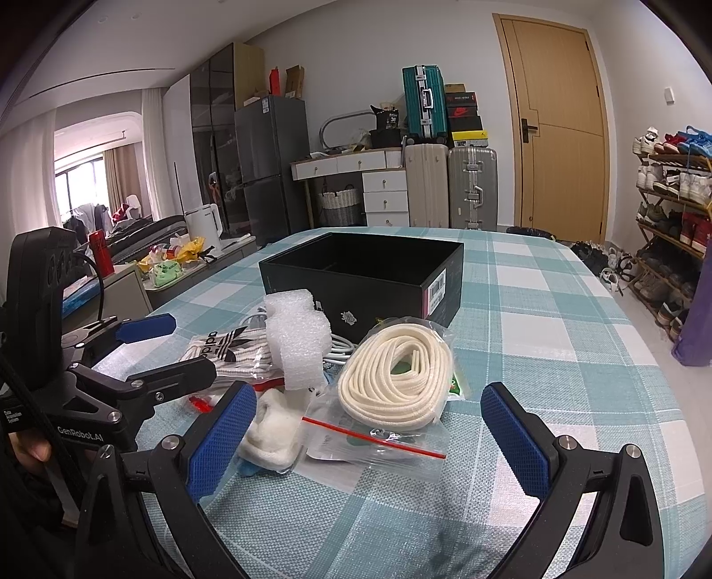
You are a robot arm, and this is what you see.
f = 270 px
Q1. If paper is unrolled rightward across the image from beyond both, which of the white foam-like roll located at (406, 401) or the kettle vanishes under it first?
A1. the kettle

Q2. After turning the printed photo 180 degrees, which side of the kettle is the white foam-like roll on, right or left?
A2. left

Q3. In 'the kettle is ___ the camera than the white foam-like roll', which phrase, farther from or closer to, would make the sentence right?
A3. farther from

Q4. Would the white foam-like roll need a longer hook than the kettle to pull it in to the camera?
A4. no

